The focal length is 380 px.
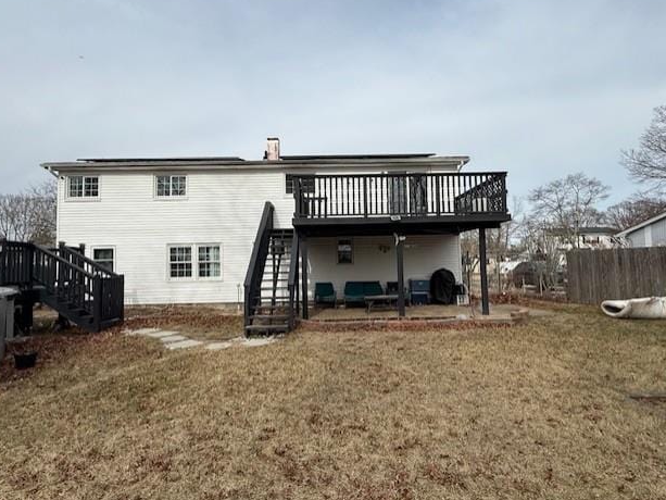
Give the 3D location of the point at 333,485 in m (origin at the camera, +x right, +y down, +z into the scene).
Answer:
(0.00, 1.64, 2.68)

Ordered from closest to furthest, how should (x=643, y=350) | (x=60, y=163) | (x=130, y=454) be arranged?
(x=130, y=454)
(x=643, y=350)
(x=60, y=163)

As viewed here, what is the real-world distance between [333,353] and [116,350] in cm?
402

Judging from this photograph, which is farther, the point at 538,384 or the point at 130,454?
the point at 538,384

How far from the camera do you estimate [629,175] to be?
67.5 feet

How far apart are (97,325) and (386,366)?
699 centimetres

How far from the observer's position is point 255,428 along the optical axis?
361cm

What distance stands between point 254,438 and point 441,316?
646cm

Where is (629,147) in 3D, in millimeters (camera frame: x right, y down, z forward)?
(15914, -5509, 20267)

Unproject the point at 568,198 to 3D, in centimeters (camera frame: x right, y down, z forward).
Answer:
(1612, -353, 2589)

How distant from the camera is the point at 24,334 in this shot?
28.9 feet

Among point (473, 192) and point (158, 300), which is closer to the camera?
point (473, 192)

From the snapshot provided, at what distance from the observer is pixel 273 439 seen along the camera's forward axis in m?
3.38

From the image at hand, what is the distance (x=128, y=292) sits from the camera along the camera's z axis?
13.1m

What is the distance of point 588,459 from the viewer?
295 cm

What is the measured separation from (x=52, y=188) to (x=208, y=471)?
33.1m

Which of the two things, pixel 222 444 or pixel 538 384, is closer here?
pixel 222 444

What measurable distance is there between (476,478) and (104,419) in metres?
3.56

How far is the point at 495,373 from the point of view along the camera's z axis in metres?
5.15

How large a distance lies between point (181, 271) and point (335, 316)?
6555mm

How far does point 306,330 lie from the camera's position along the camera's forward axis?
839cm

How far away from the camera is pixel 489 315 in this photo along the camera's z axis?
357 inches

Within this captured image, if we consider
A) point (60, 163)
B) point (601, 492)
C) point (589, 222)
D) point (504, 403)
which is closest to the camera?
point (601, 492)
